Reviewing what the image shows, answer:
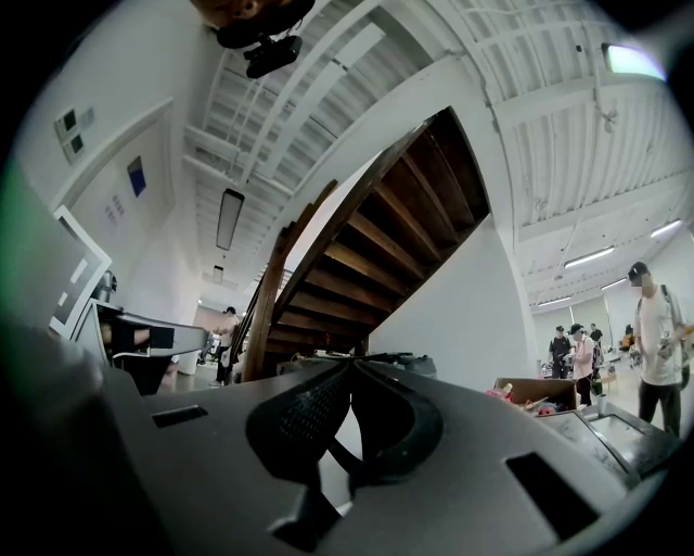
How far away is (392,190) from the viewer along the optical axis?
48.37 inches

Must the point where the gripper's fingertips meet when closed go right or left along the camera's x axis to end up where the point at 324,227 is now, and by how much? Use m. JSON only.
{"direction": "left", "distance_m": 0.222}

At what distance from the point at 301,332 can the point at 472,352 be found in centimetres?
193.5

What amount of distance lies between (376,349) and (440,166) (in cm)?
222.2

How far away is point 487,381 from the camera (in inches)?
45.22

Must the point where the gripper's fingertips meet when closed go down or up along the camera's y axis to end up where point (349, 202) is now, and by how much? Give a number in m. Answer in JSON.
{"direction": "up", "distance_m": 0.597}

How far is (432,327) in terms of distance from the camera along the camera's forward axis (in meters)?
1.741

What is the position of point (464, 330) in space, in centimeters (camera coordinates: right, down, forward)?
(116.7, 55.9, 148.1)

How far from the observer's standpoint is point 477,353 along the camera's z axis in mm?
1316

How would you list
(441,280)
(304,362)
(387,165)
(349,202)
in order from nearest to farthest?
1. (304,362)
2. (387,165)
3. (349,202)
4. (441,280)

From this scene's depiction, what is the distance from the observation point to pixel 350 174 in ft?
4.157

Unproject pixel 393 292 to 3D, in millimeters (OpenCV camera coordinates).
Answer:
(483, 186, 1940)

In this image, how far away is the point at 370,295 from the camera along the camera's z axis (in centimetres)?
185.5

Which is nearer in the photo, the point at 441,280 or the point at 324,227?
the point at 324,227

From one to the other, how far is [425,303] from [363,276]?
35.17 inches

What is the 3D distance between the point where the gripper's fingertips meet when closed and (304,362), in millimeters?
898

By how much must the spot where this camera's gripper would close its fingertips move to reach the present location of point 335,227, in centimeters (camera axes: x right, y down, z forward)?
(-11.9, -41.2, 104.5)

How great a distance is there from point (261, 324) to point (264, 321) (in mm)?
30

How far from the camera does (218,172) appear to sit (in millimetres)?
1146

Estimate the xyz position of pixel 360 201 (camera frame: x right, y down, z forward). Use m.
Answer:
(0.052, -0.522, 1.070)

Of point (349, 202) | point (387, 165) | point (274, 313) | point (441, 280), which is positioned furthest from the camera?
point (441, 280)

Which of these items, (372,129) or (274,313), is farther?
(274,313)

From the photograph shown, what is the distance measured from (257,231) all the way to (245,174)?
4.556ft

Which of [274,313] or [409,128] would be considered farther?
[274,313]

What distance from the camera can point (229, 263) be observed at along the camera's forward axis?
3309 millimetres

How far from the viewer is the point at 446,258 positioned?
1808 mm

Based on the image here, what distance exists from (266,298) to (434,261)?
1931 mm
